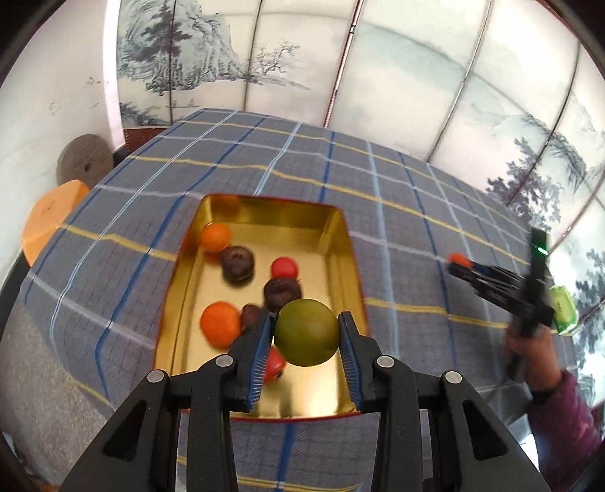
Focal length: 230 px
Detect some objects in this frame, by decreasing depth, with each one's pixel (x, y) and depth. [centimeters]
gold rectangular tray: [315, 235], 31.6 cm
orange fruit: [215, 237], 24.8 cm
red fruit: [282, 267], 24.1 cm
orange fruit: [220, 322], 18.6 cm
red fruit: [276, 364], 17.9 cm

